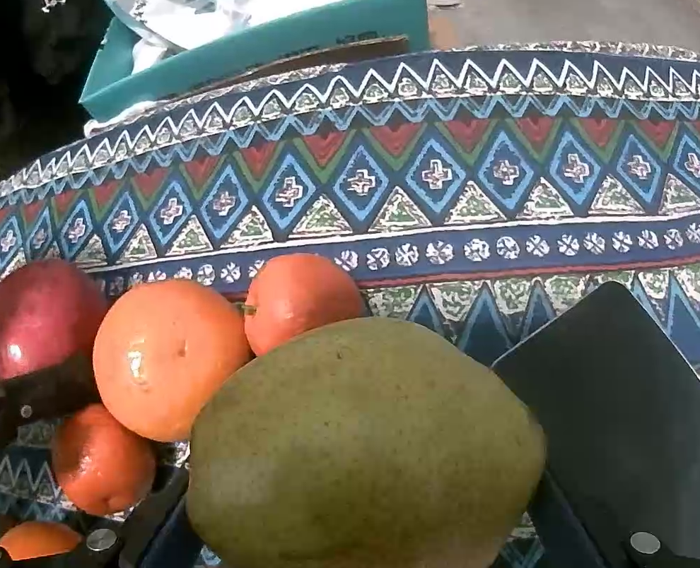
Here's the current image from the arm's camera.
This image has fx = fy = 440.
Input: For the point at [80, 216] and the point at [326, 240], how much farther from the camera is the first?
Output: Depth difference is 3.7 cm.
Input: For the point at [211, 89] and the point at [650, 332], how much farther from the camera is the first?
Output: Depth difference is 23.1 cm.
Input: For the point at [51, 157] and the point at [474, 550], how much farther from the camera is the first?
Output: Depth difference is 18.4 cm.
Input: distance from camera to the point at [679, 491]?
Output: I'd say 11.5 cm.
Input: how far away is the point at [474, 550] from the point at [650, 332]
Output: Looks like 12.3 cm.
Input: Please determine how far apart the point at [211, 89] and the point at [679, 491] are.
Output: Estimated: 45.3 cm.
